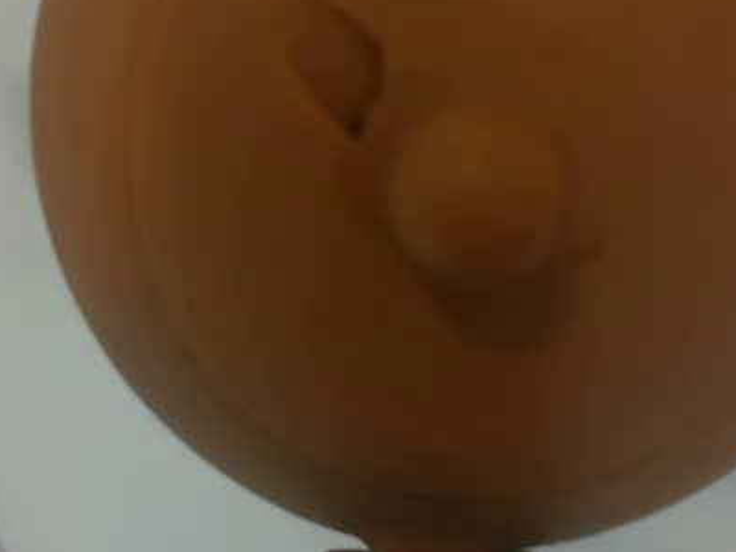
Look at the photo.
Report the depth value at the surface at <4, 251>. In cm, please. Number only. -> 26.6
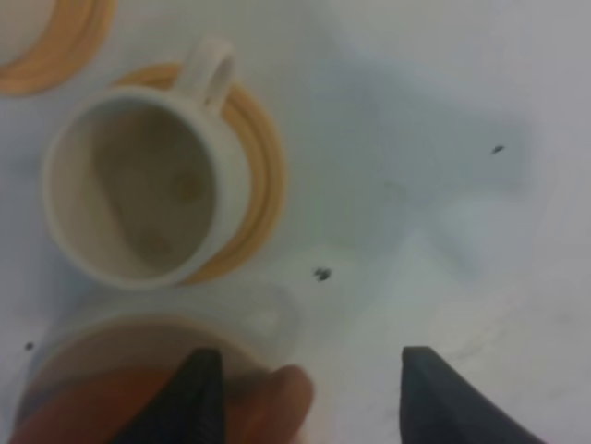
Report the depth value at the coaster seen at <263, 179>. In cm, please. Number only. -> 20.2
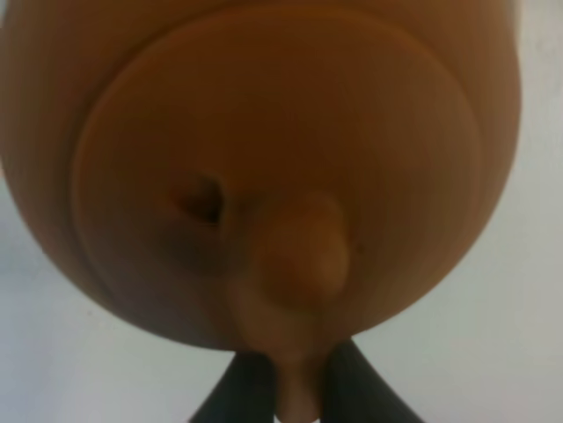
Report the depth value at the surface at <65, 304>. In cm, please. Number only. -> 17.5
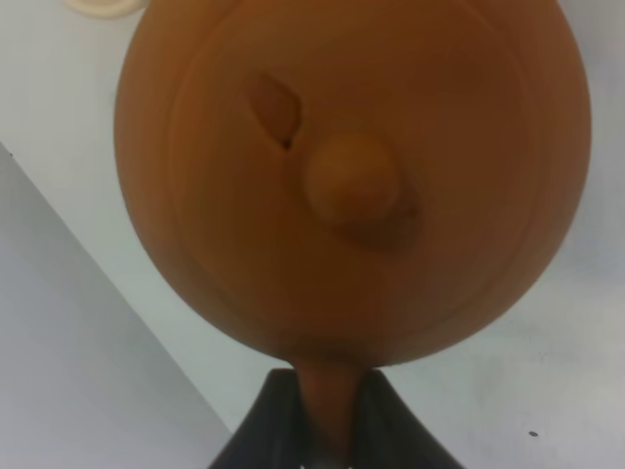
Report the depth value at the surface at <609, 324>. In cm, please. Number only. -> 20.2
